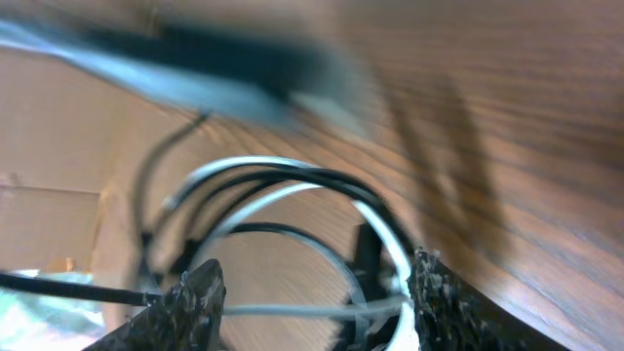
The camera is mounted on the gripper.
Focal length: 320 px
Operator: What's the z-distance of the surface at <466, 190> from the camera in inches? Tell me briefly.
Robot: About 6.7 inches from the camera.
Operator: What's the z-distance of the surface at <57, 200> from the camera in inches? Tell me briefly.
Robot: About 28.9 inches from the camera.
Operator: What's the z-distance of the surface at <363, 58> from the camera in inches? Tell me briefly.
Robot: About 9.4 inches from the camera.
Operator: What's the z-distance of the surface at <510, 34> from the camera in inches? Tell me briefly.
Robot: About 6.5 inches from the camera.
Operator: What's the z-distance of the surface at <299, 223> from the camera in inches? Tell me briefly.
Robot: About 10.3 inches from the camera.
